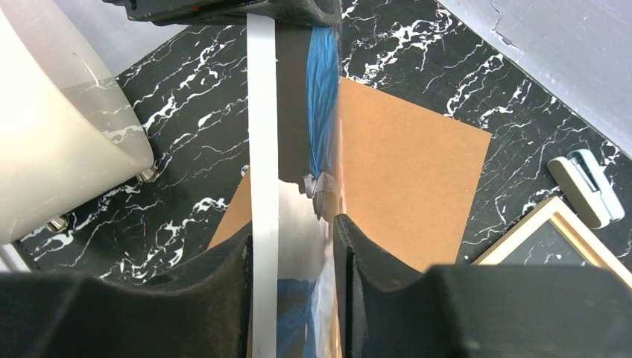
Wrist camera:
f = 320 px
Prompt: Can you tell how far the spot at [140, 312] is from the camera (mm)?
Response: approximately 46 mm

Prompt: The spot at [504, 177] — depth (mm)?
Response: approximately 455 mm

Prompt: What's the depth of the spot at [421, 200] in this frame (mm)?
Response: approximately 441 mm

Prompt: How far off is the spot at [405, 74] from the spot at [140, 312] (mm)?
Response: approximately 514 mm

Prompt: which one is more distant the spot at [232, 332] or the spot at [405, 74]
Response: the spot at [405, 74]

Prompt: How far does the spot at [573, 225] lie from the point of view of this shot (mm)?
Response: approximately 417 mm

